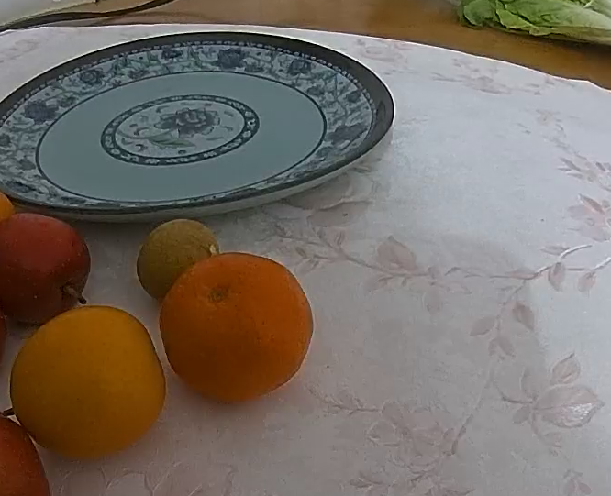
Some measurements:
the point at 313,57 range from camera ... 28.0 centimetres.
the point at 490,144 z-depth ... 24.8 centimetres.
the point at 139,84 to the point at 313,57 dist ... 8.8 centimetres.
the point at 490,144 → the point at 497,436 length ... 15.5 centimetres.
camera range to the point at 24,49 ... 37.4 centimetres.
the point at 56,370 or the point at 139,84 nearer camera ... The point at 56,370.
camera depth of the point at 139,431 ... 11.3 centimetres.
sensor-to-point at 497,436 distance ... 13.0 centimetres.
